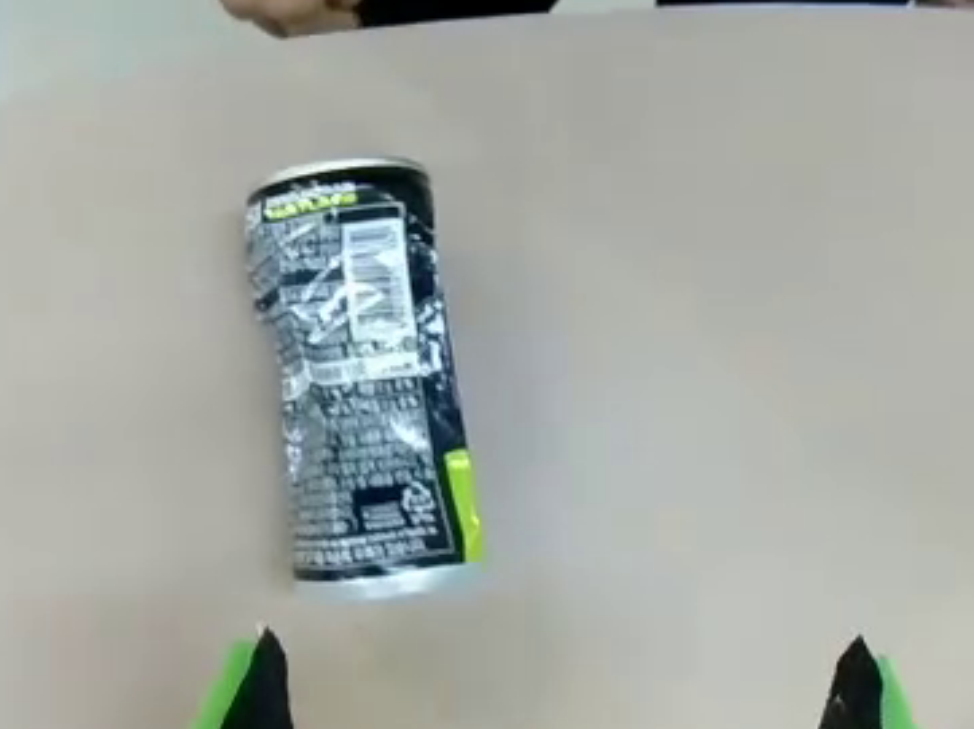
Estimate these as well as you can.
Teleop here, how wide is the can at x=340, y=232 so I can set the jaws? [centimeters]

4.5 centimeters

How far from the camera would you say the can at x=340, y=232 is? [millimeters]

244 millimeters

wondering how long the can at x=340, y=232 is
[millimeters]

112 millimeters

